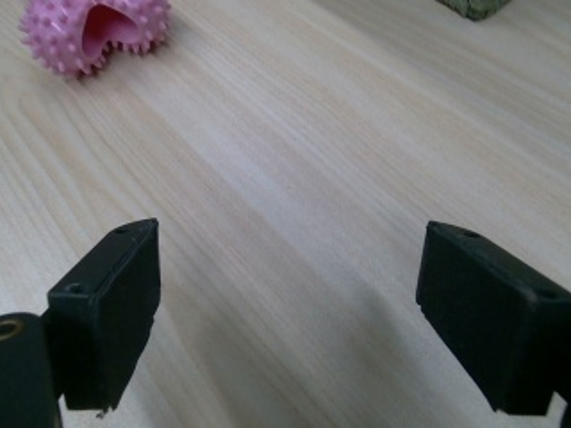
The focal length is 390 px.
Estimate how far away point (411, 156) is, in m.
0.143
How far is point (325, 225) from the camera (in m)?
0.132
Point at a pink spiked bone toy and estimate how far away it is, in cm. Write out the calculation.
Position in the image: (74, 29)
Opposite edges: (24, 38), (165, 38)
Apparent size = 165 - 24 = 141 px
Actual size: about 5.3 cm
Distance = focal length * actual size / apparent size = 390 * 5.3 / 141 = 14.7 cm
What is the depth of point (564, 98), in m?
0.151
